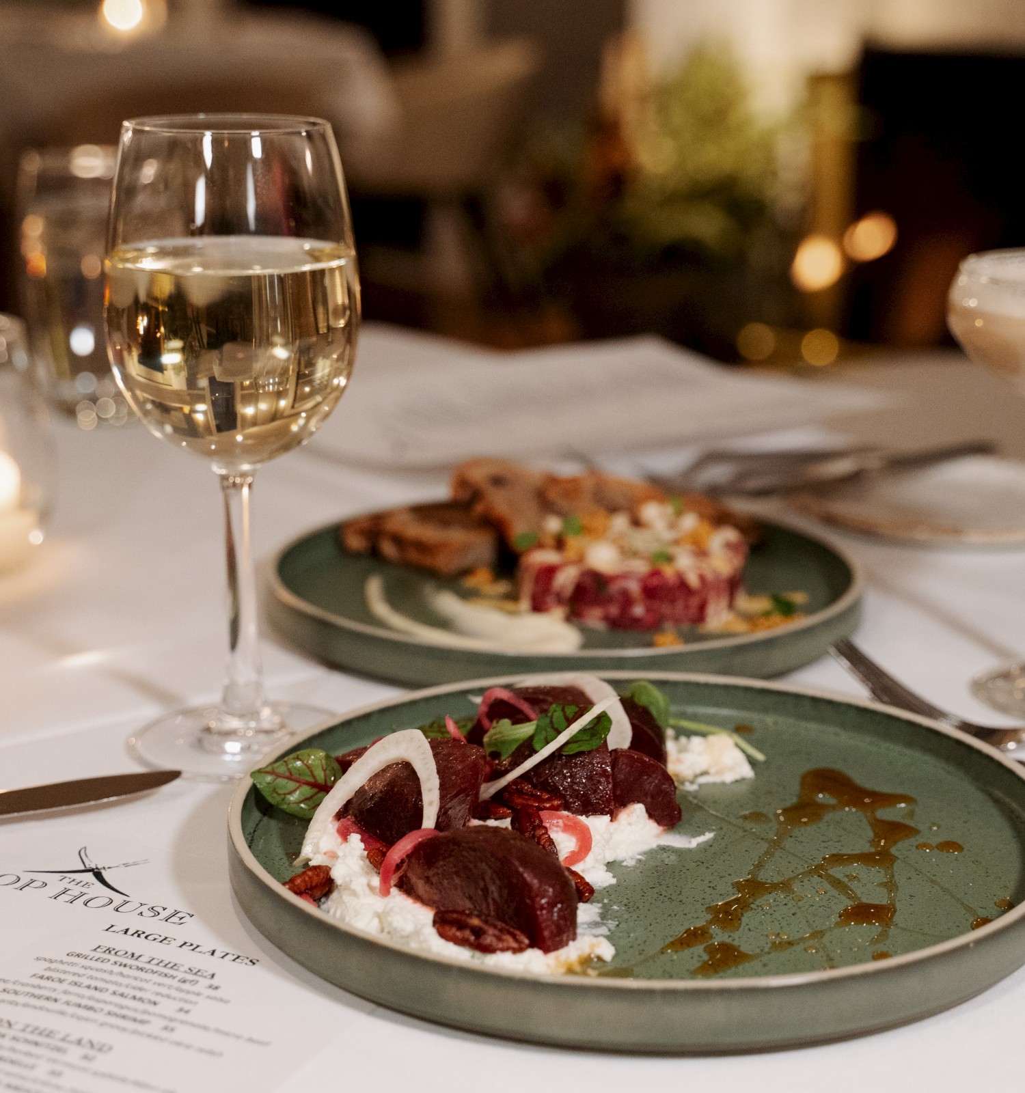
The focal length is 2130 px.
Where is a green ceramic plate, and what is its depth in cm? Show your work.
Position in the image: (410, 660)
Edge pixels: (275, 617), (855, 617)
Size in the image = 855 - 275 = 580 px
Physical size ~ 21.2 cm
Distance from the camera = focal length * physical size / size in the image = 2130 * 21.2 / 580 = 77.9 cm
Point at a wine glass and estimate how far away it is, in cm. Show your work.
Position in the image: (229, 350)
Edge pixels: (229, 115), (229, 776)
Size in the image = 776 - 115 = 661 px
Physical size ~ 21.2 cm
Distance from the camera = focal length * physical size / size in the image = 2130 * 21.2 / 661 = 68.3 cm
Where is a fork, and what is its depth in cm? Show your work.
Position in the image: (917, 703)
Edge pixels: (829, 650), (1024, 755)
Size in the image = sqrt((1024 - 829)**2 + (755 - 650)**2) = 221 px
Physical size ~ 7.5 cm
Distance from the camera = focal length * physical size / size in the image = 2130 * 7.5 / 221 = 72.3 cm
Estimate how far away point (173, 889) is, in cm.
63.4
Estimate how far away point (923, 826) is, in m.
0.645
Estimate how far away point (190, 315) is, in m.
0.677
